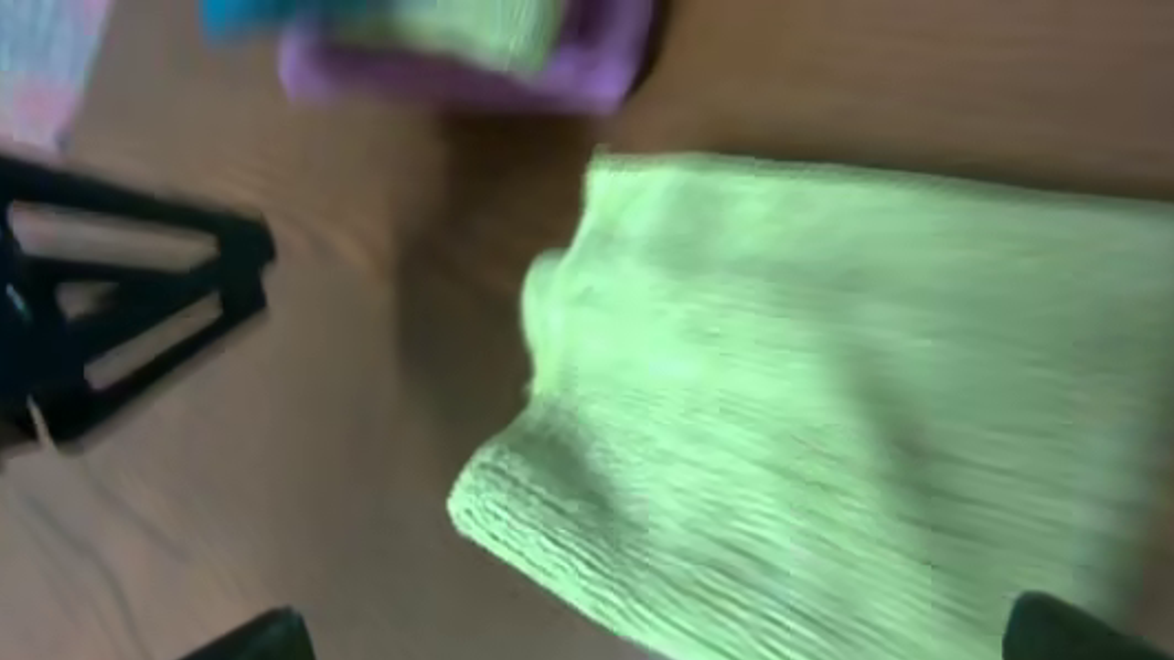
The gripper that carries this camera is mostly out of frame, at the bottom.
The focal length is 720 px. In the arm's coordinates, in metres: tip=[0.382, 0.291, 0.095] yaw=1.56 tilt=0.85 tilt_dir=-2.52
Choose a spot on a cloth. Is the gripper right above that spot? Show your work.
Cloth: pixel (870, 420)
Going straight down, the gripper lands at: (850, 617)
Error right in the picture ≈ 0.008 m
Error up in the picture ≈ 0.045 m
Picture right, in the arm's axes = (cos(yaw), sin(yaw)) = (cos(1.56), sin(1.56)) = (0.011, 1.000)
Picture up, in the arm's axes = (-sin(yaw), cos(yaw)) = (-1.000, 0.011)
Move = error right × picture right + error up × picture up = 0.008 × (0.011, 1.000) + 0.045 × (-1.000, 0.011) = (-0.045, 0.008) m
New position = tip + move = (0.382, 0.291) + (-0.045, 0.008) = (0.337, 0.299) m
Length of the move = √((-0.045)² + 0.008²) = 0.046 m
Lined up (within 0.02 m)? 0.046 ≥ 0.02, so no
